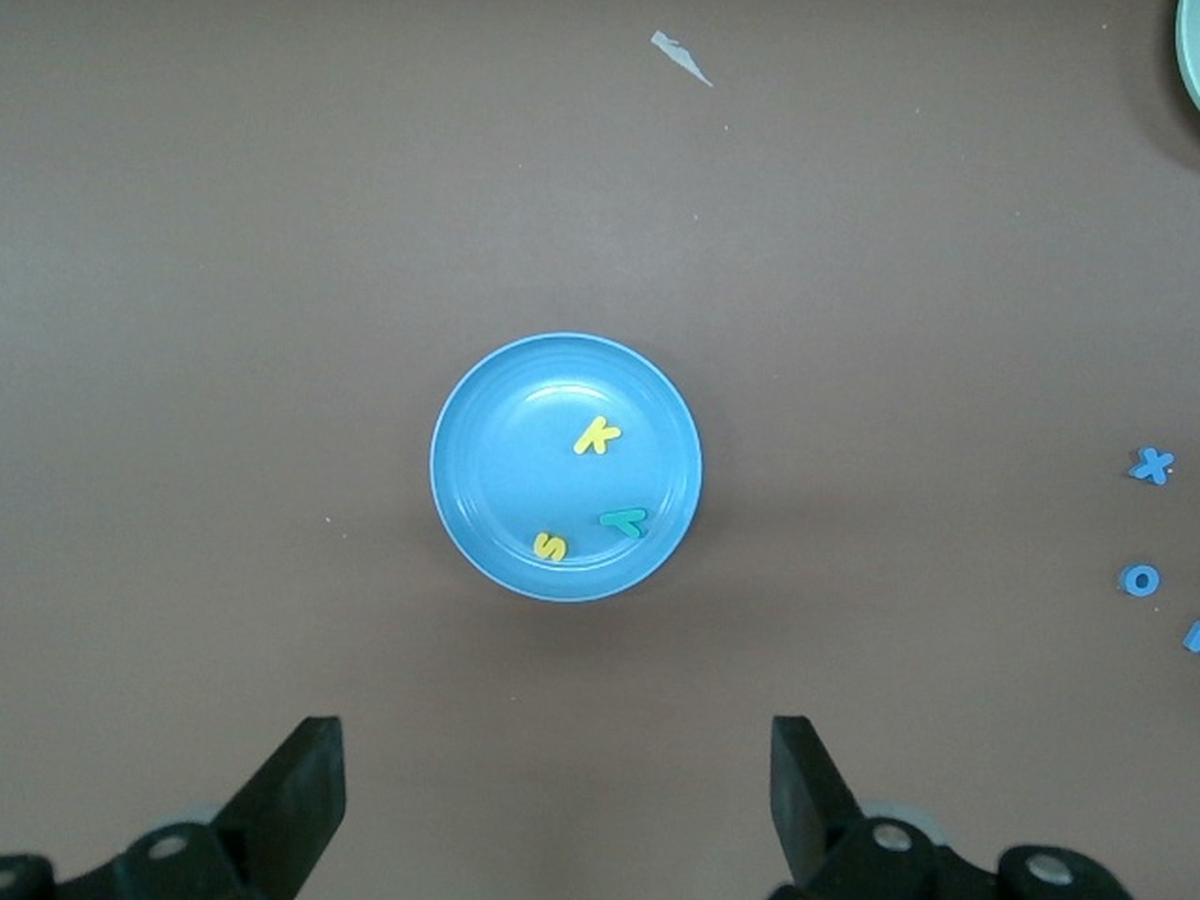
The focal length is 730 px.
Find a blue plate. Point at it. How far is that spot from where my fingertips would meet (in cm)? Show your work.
Where the fingertips would meet: at (560, 732), depth ≈ 16.4 cm
Blue plate: at (565, 458), depth ≈ 54.5 cm
Ahead = object depth − fingertip depth = 54.5 − 16.4 = 38.1 cm
Right of the fingertips ≈ -2.0 cm
Down from the fingertips ≈ -6.2 cm
Total distance = √(ahead² + right² + down²) = √(38.1² + (-2.0)² + (-6.2)²) = 38.7 cm
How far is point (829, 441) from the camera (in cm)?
54.3
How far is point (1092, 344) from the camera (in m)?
0.529
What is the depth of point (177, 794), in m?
0.596
